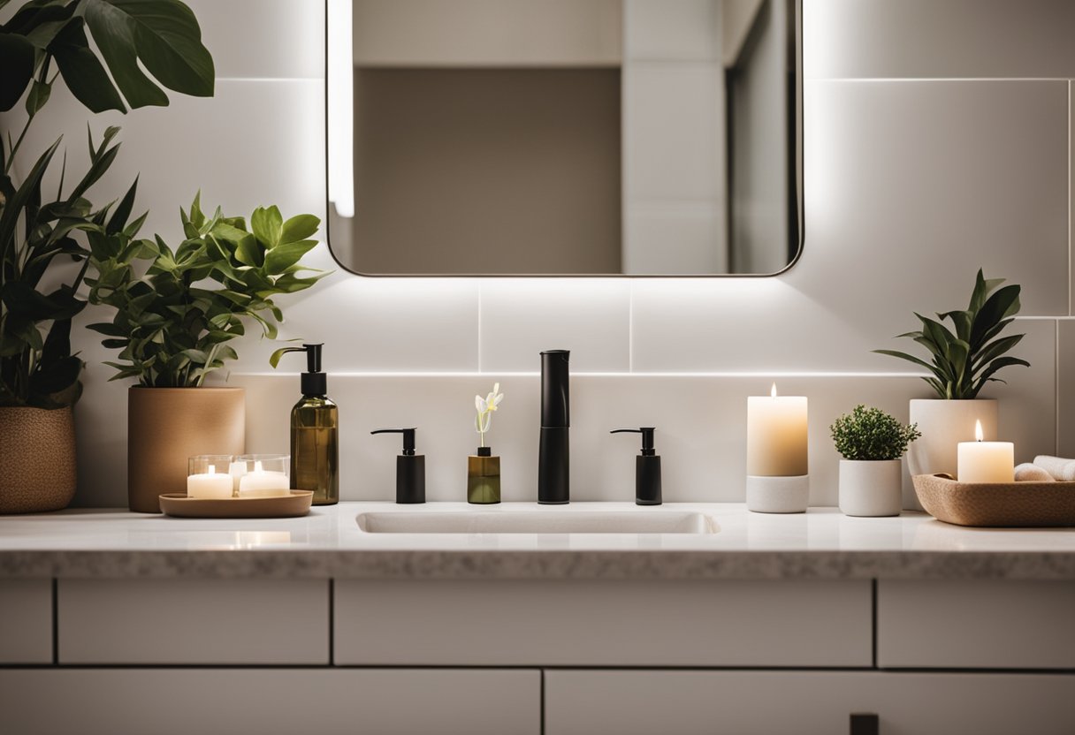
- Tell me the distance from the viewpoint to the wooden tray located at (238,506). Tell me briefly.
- The wooden tray located at (238,506) sits about 1.47 meters away.
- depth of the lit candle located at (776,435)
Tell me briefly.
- It's roughly 1.55 meters from the lens.
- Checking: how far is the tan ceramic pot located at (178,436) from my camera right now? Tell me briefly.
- The tan ceramic pot located at (178,436) sits about 1.56 meters away.
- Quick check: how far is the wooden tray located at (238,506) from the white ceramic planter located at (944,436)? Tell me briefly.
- I'd say 0.87 meters.
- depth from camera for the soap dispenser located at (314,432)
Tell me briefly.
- It's about 1.59 meters away.
